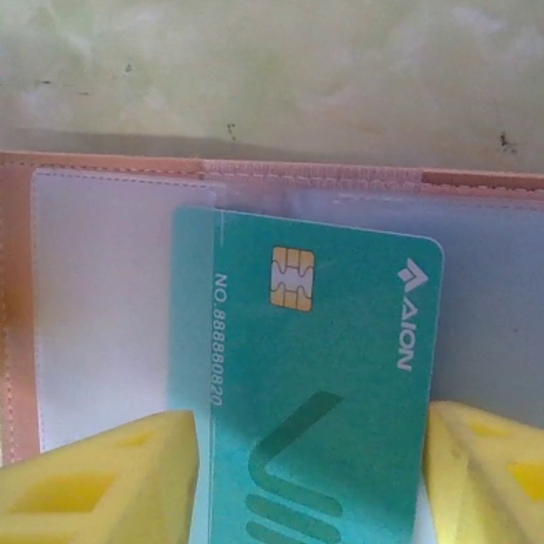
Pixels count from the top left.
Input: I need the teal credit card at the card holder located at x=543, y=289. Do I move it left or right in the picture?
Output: Right.
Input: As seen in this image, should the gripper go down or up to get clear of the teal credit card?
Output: Down.
